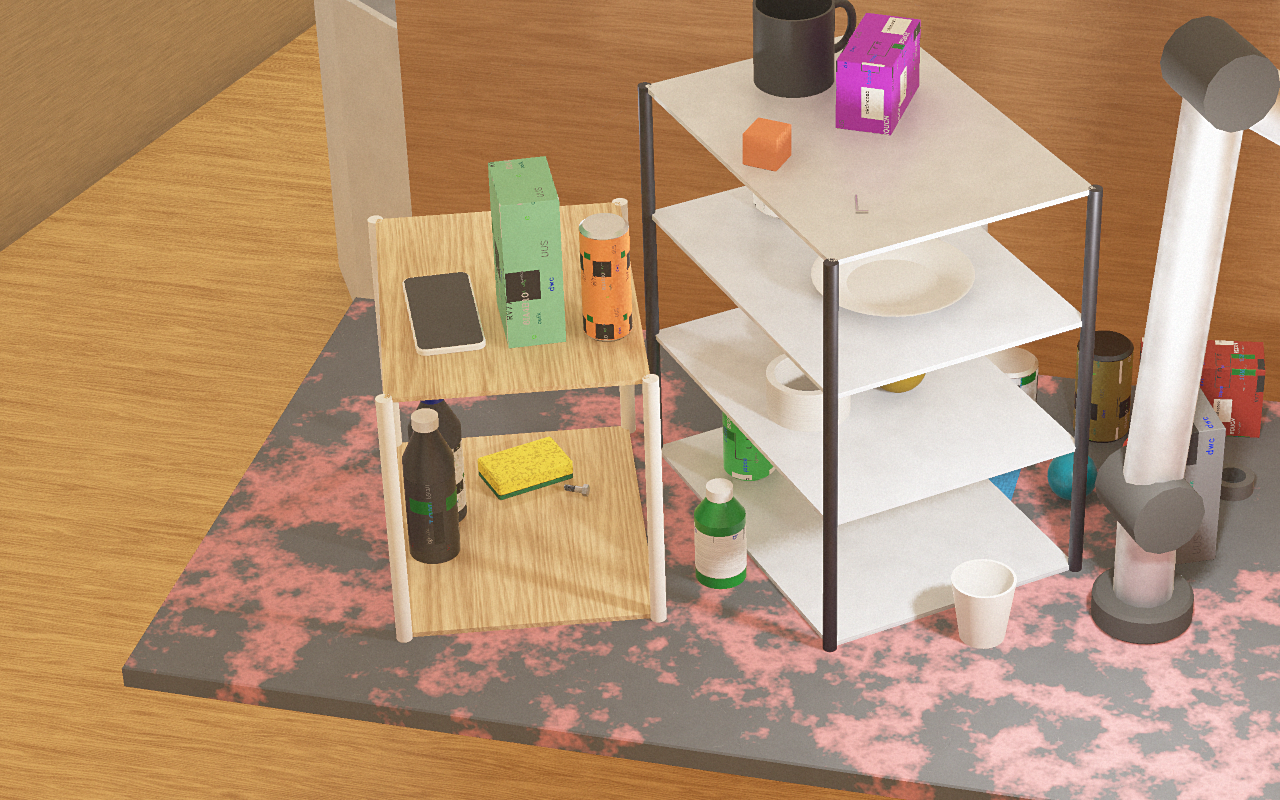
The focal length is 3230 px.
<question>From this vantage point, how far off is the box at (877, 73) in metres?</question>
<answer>3.4 m</answer>
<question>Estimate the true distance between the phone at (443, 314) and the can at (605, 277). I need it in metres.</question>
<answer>0.2 m</answer>
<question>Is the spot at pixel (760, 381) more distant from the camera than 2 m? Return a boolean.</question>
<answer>True</answer>
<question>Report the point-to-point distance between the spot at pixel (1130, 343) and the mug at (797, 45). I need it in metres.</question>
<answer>0.6 m</answer>
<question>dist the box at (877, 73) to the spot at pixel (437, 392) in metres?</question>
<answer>0.6 m</answer>
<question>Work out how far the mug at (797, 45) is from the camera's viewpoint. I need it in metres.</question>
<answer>3.5 m</answer>
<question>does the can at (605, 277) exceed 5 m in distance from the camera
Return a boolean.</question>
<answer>False</answer>
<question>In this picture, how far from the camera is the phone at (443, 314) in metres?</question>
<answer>3.5 m</answer>
